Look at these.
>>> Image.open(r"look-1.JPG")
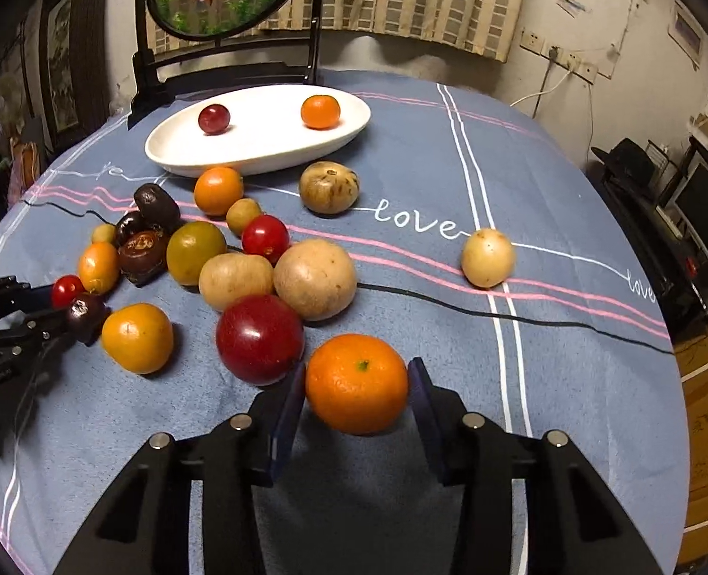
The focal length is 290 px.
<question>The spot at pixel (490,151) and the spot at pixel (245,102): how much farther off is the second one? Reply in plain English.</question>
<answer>From the viewpoint, the spot at pixel (245,102) is farther than the spot at pixel (490,151) by approximately 44 mm.</answer>
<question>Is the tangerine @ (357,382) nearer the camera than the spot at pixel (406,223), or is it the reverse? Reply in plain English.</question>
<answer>Comparing how far the tangerine @ (357,382) and the spot at pixel (406,223) are from the camera, the nearer is the tangerine @ (357,382).</answer>
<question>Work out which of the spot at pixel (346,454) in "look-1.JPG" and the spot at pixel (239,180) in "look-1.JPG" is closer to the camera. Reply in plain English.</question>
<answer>Of the spot at pixel (239,180) in "look-1.JPG" and the spot at pixel (346,454) in "look-1.JPG", the one nearer the lens is the spot at pixel (346,454) in "look-1.JPG".</answer>
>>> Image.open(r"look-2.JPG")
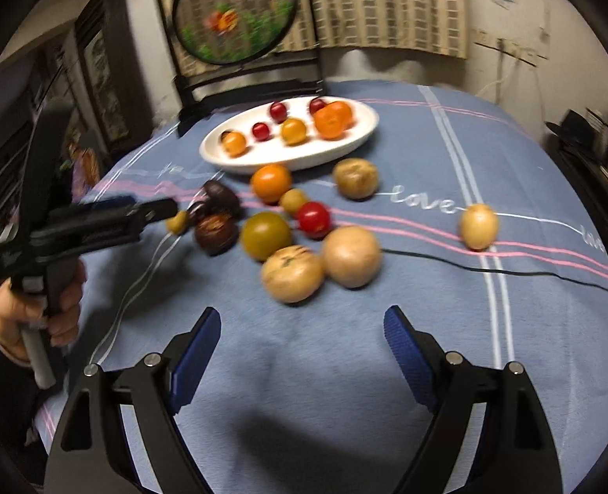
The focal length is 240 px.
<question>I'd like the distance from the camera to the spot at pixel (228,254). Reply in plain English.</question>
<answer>The distance from the camera to the spot at pixel (228,254) comes out to 207 mm.</answer>
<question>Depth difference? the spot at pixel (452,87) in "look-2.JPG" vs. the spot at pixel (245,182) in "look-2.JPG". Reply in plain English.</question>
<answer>The spot at pixel (452,87) in "look-2.JPG" is farther from the camera than the spot at pixel (245,182) in "look-2.JPG" by 455 mm.</answer>
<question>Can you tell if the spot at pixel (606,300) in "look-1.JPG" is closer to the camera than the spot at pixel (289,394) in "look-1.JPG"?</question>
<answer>No</answer>
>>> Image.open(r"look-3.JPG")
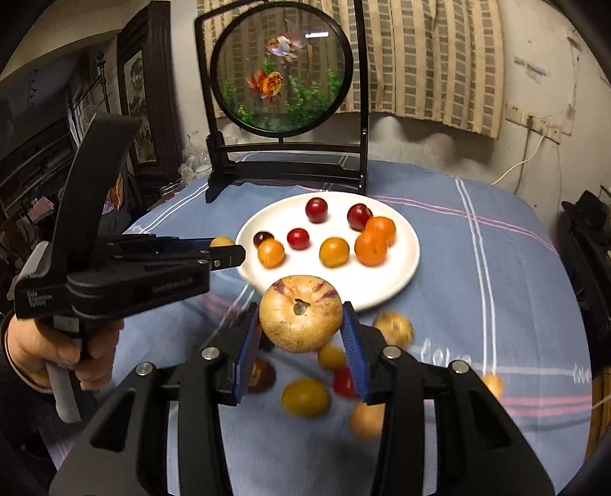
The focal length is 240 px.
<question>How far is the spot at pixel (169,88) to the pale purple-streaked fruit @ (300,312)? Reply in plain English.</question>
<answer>The real-world distance between the spot at pixel (169,88) and the pale purple-streaked fruit @ (300,312) is approximately 1667 mm.</answer>
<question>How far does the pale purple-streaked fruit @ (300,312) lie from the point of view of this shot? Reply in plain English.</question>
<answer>Along the camera's viewing axis, the pale purple-streaked fruit @ (300,312) is 102 mm out.</answer>
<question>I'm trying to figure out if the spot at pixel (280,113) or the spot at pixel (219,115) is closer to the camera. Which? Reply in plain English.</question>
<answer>Of the spot at pixel (219,115) and the spot at pixel (280,113), the one nearer the lens is the spot at pixel (280,113).</answer>
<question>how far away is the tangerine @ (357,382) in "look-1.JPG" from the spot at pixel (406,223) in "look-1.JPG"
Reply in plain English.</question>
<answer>Going straight from the spot at pixel (406,223) in "look-1.JPG" to the tangerine @ (357,382) in "look-1.JPG" covers 139 mm.</answer>
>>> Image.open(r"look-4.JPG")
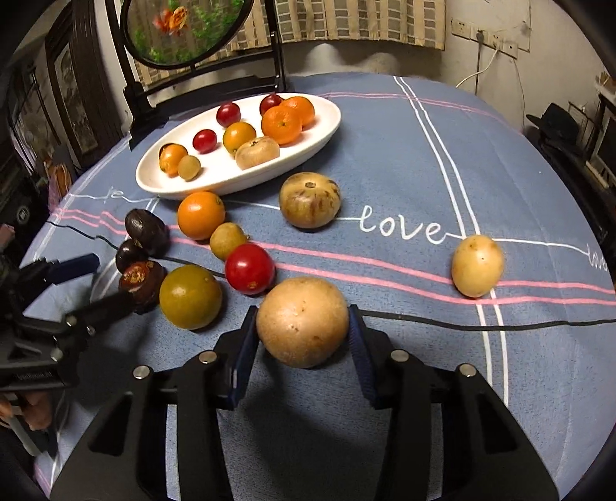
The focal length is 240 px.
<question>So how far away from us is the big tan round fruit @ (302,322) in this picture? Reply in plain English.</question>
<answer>The big tan round fruit @ (302,322) sits 95 mm from the camera.</answer>
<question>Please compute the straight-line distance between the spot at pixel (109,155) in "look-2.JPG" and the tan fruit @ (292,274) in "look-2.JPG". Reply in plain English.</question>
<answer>The actual distance between the spot at pixel (109,155) in "look-2.JPG" and the tan fruit @ (292,274) in "look-2.JPG" is close to 2147 mm.</answer>
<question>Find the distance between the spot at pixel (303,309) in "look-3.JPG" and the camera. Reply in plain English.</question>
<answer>The depth at the spot at pixel (303,309) in "look-3.JPG" is 103 mm.</answer>
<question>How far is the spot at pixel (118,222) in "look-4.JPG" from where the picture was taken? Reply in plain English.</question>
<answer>The range from the camera to the spot at pixel (118,222) in "look-4.JPG" is 216 mm.</answer>
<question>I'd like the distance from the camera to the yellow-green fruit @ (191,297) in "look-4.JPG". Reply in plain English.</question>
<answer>The range from the camera to the yellow-green fruit @ (191,297) in "look-4.JPG" is 116 mm.</answer>
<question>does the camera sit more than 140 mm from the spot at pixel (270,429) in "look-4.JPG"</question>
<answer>No</answer>
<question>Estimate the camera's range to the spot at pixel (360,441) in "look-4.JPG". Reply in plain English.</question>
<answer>The spot at pixel (360,441) in "look-4.JPG" lies at roughly 85 mm from the camera.</answer>
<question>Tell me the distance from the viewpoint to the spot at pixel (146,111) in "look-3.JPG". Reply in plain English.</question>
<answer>The spot at pixel (146,111) in "look-3.JPG" has a depth from the camera of 1119 mm.</answer>
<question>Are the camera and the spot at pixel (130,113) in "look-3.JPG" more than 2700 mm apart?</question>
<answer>No</answer>
